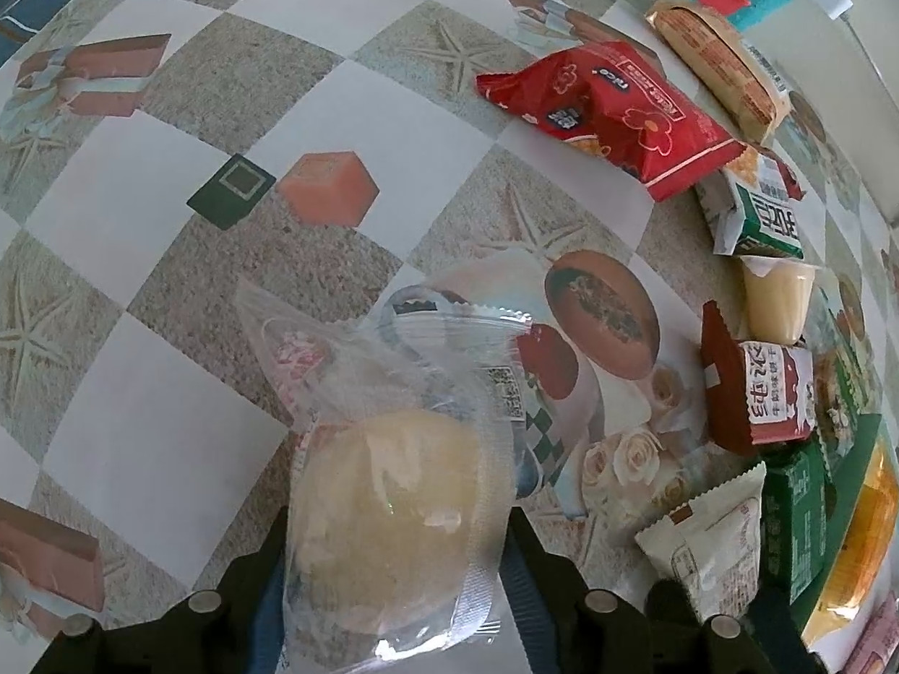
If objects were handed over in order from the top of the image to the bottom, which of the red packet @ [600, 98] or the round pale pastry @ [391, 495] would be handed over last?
The round pale pastry.
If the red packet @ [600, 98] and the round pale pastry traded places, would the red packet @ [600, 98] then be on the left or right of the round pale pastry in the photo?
Left.
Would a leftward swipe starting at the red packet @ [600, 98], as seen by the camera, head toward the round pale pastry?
Yes.
